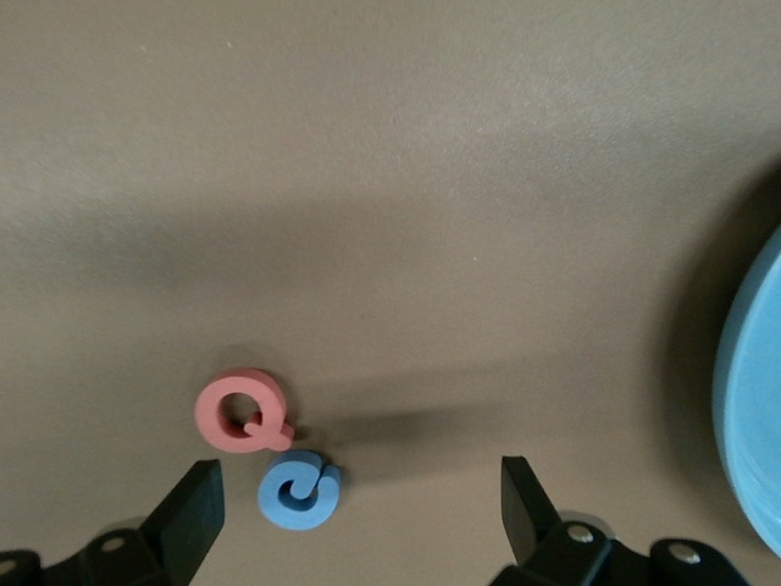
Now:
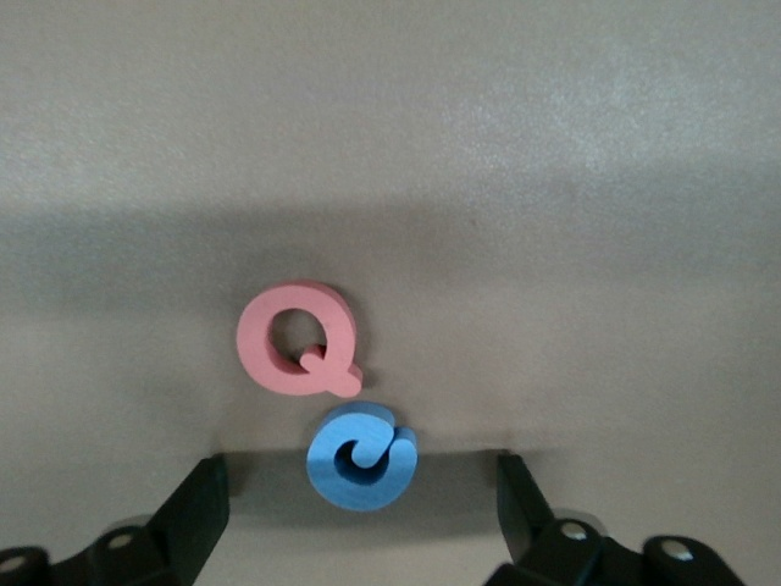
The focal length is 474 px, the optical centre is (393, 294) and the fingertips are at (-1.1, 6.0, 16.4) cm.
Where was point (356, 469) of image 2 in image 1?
[295, 500]
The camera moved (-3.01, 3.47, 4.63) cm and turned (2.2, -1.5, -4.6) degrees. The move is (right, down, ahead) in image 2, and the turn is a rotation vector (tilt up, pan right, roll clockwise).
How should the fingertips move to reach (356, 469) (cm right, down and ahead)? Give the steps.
In image 1: (295, 500)
Lens distortion: small
With the camera's turn undone = (295, 500) rotated by (-2.2, 1.5, 4.6) degrees = (289, 513)
Parallax in x = 289 − 356 = -67 px
Pixels from centre = 289 − 393 = -104 px
Depth = (focal length × move right − pixels from centre × move ahead) ÷ parallax = (474 × (-3.01) − (-104) × 4.63) ÷ (-67) = (-1426.74 − (-481.52)) ÷ (-67) = -945.22 ÷ (-67) = 14.1 cm
Right of the camera = (x − centre x) × depth ÷ focal length = (356 − 393) × 14.1 ÷ 474 = -1.1 cm
Down from the camera = (y − centre y) × depth ÷ focal length = (469 − 294) × 14.1 ÷ 474 = 5.2 cm
From the fingertips = (right, down, depth) − fingertips = (-1.1, 5.2, 14.1) − (-1.1, 6.0, 16.4) = (0.0, -0.8, -2.3) cm
Is that point where the fingertips would close? maybe
